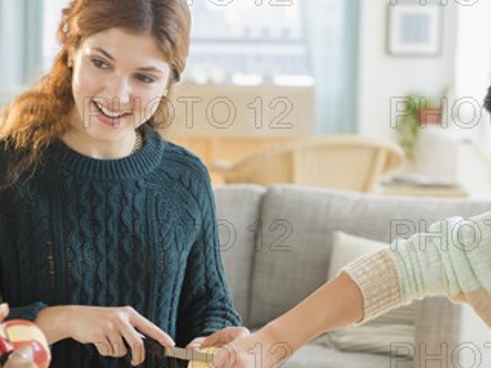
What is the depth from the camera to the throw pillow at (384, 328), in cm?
367.6
